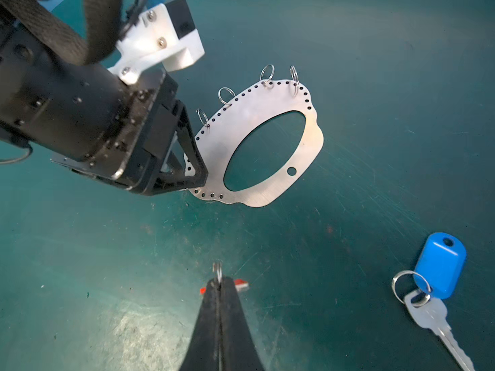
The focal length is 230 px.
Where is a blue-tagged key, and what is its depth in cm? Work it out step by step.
Location: (441, 261)
Edges: (431, 287), (452, 236)
Apparent span = √((452 - 431)² + (287 - 236)²) = 55 px
Real span ≈ 4.2 cm
Distance = focal length × real span / apparent span = 230 × 4.2 / 55 = 17.6 cm
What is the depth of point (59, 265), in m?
0.24
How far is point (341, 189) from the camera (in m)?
0.21
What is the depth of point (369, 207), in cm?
19.9
